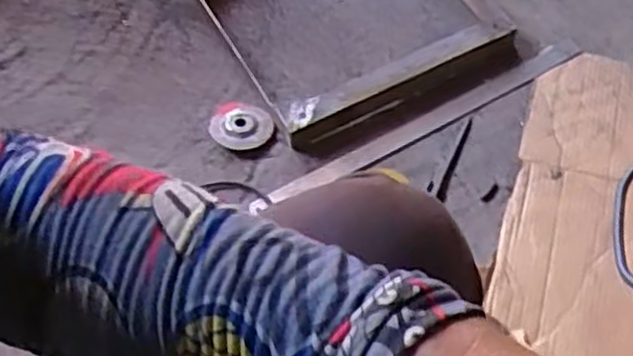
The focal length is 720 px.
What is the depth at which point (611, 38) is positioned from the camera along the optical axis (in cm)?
106.7

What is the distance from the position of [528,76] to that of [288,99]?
34.4cm

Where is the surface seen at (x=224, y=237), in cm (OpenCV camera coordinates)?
(-3.2, 2.2, 26.7)

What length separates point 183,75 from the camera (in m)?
1.094

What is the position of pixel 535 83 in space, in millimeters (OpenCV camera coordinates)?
(314, -136, 1009)

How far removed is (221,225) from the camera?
270mm

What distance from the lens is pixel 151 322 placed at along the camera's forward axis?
0.264 metres

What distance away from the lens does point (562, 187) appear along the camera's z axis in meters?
0.912

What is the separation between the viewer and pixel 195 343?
261 millimetres

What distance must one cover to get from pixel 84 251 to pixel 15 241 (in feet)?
0.081

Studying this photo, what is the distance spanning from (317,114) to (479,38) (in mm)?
261

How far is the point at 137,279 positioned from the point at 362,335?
86 millimetres

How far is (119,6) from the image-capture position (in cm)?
119.2

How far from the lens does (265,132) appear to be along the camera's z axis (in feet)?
3.327

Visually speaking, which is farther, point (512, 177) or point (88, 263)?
point (512, 177)

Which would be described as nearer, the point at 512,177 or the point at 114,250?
the point at 114,250

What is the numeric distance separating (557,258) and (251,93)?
0.485 m

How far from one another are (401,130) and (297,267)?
75.4cm

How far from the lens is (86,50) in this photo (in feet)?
3.743

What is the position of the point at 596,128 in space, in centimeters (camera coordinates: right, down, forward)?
(39.0, -6.9, 96.7)
